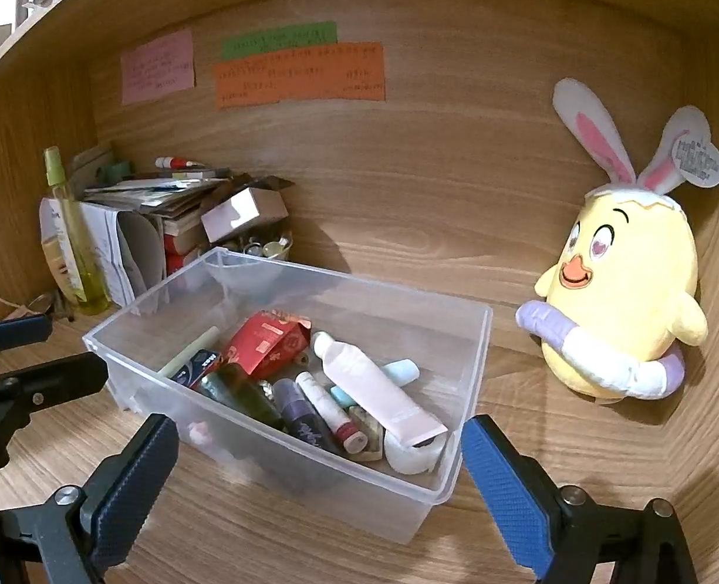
<question>Estimate, in the real 3D scene, the distance from the surface at [531, 500] to the surface at [12, 398]. (in inches) A rough figure will do.</question>
<answer>7</answer>
<question>How much further from the camera does the surface at [582, 306] appear to be than the surface at [12, 398]? (in inches) A rough figure will do.</question>
<answer>6</answer>
<question>Which of the surface at [542, 284] or the surface at [531, 500] is the shorter distance from the camera?</question>
<answer>surface at [531, 500]</answer>
<question>Let me know the depth of the surface at [189, 337]. (in inches) A rough figure will do.</question>
<answer>12</answer>
<question>Is the surface at [347, 259] or the surface at [371, 569] the nearer one?</question>
<answer>surface at [371, 569]</answer>
